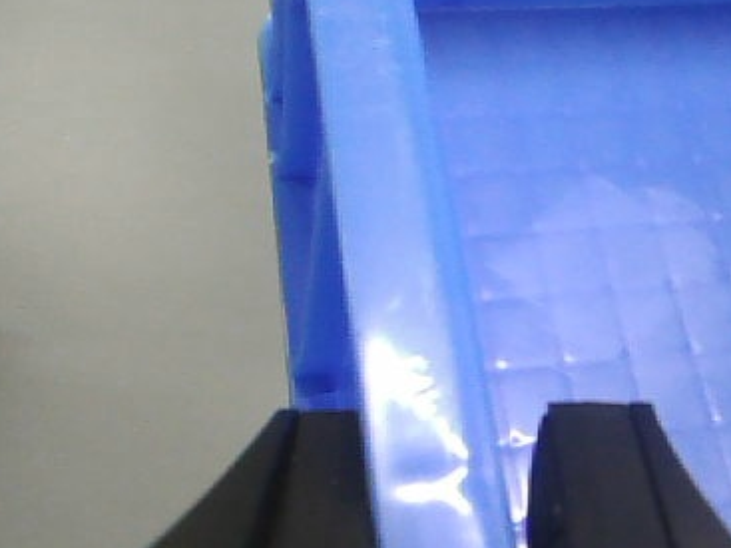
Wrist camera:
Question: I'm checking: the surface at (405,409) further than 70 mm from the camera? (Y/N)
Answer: Y.

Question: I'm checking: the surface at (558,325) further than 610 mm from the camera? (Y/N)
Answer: N.

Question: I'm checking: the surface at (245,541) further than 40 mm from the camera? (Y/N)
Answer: Y.

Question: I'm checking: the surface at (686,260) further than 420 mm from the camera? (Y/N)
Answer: N.

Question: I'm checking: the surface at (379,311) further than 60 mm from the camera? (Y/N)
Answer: Y.

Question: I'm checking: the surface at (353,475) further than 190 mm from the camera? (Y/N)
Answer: N.

